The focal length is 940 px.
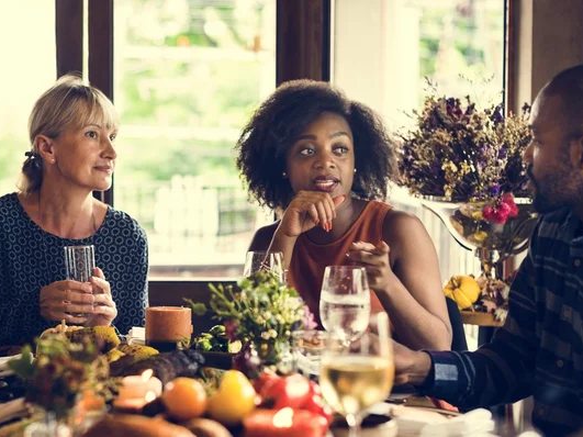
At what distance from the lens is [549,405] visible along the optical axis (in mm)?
1942

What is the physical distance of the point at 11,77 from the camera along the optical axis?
13.0 ft

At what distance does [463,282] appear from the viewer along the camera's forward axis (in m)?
3.24

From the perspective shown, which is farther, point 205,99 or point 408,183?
point 205,99

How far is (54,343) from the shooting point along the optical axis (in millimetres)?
1300

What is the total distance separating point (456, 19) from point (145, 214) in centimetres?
163

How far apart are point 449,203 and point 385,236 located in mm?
630

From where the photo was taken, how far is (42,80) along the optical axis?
3.94 meters

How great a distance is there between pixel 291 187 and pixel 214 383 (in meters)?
1.64

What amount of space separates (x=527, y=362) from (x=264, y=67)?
90.3 inches

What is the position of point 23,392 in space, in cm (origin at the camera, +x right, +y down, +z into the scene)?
(-49, 32, 172)

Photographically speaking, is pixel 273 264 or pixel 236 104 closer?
pixel 273 264

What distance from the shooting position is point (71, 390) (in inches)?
47.0

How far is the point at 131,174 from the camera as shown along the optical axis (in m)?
4.02

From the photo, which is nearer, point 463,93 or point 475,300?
point 475,300

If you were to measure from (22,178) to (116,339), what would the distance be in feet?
3.63

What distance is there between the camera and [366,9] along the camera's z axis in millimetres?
4053

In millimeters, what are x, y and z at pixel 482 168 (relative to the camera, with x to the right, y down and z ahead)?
(658, -172, 3224)

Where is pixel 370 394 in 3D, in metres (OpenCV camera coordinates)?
(0.11, 0.24, 1.25)

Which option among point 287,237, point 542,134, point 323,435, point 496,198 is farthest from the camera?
point 496,198

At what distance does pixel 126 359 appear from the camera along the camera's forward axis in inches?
66.2

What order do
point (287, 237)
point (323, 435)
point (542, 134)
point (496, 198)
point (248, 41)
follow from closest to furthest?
point (323, 435) < point (542, 134) < point (287, 237) < point (496, 198) < point (248, 41)

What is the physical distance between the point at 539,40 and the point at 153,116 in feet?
5.47
